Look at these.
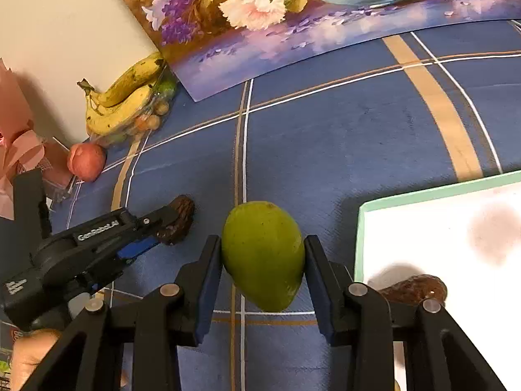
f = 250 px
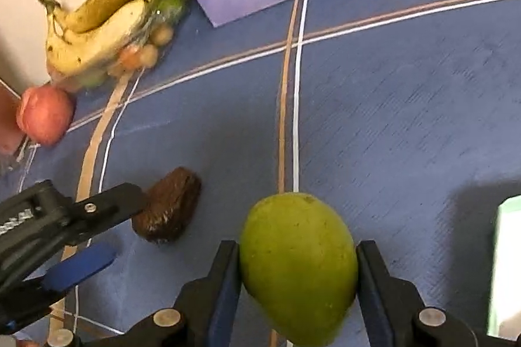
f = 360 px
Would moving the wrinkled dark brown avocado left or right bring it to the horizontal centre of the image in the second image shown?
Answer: right
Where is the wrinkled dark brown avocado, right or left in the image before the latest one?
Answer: right
